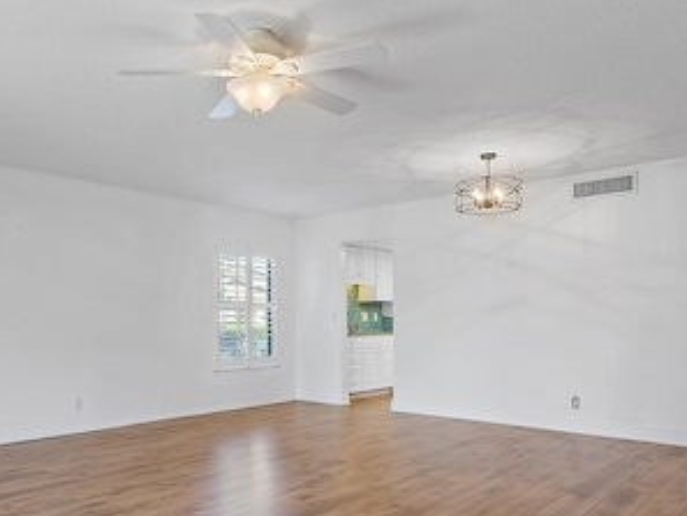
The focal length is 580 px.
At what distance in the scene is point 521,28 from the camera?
305cm

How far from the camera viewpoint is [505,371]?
6290 mm

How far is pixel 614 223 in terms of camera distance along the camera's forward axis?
5.82 meters

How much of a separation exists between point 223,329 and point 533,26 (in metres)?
5.20

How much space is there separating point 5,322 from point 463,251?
482 cm

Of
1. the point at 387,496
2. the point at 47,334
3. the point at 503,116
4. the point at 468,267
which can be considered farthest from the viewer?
the point at 468,267

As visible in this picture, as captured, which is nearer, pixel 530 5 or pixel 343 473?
pixel 530 5

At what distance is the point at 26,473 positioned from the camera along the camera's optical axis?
3960mm

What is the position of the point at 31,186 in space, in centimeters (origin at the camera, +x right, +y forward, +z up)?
(-304, 543, 67)

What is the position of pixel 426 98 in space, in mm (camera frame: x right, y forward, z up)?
(499, 3916, 986)

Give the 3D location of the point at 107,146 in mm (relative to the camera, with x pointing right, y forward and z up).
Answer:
(-1964, 4714, 888)

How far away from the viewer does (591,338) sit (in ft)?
19.1

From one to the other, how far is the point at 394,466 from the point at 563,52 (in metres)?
2.97

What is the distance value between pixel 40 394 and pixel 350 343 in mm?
4172

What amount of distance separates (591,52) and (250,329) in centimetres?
529

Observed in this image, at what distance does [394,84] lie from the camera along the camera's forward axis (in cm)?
367

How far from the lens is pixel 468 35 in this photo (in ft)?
10.2

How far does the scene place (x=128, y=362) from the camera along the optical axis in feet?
19.8

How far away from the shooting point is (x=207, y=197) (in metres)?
6.75

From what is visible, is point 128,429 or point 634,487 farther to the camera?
point 128,429

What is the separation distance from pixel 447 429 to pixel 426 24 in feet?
13.5

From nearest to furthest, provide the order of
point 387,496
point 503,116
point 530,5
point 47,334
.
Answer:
point 530,5 → point 387,496 → point 503,116 → point 47,334

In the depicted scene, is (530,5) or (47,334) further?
(47,334)
